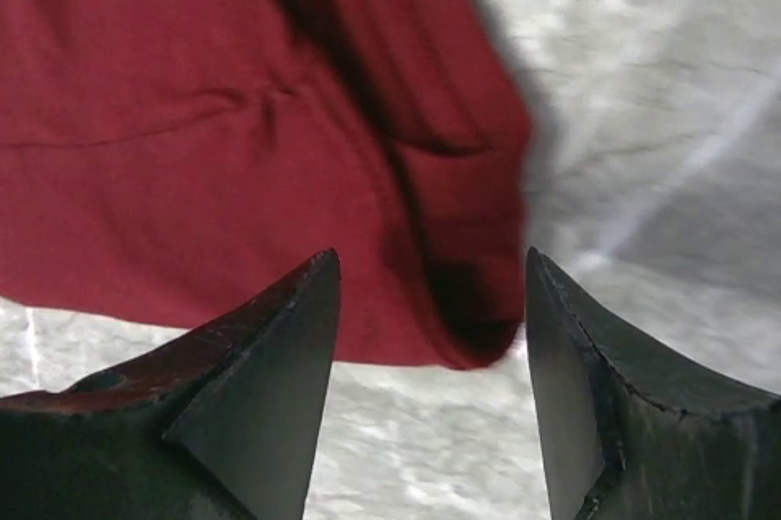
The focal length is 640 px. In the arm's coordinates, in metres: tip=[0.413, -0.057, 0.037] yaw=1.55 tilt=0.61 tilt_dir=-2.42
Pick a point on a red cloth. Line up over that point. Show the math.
Red cloth: pixel (196, 82)
Going straight down, the gripper lands at: (458, 236)
Error right in the image ≈ -0.081 m
Error up in the image ≈ 0.031 m
Image right, in the arm's axes = (cos(yaw), sin(yaw)) = (cos(1.55), sin(1.55)) = (0.021, 1.000)
Image up, in the arm's axes = (-sin(yaw), cos(yaw)) = (-1.000, 0.021)
Move = error right · image right + error up · image up = -0.081 · (0.021, 1.000) + 0.031 · (-1.000, 0.021) = (-0.033, -0.080) m
Target = tip + move = (0.413, -0.057) + (-0.033, -0.080) = (0.380, -0.137) m
Distance to move = √((-0.033)² + (-0.080)²) = 0.087 m
Already lined up (within 0.02 m)? 0.087 ≥ 0.02, so no
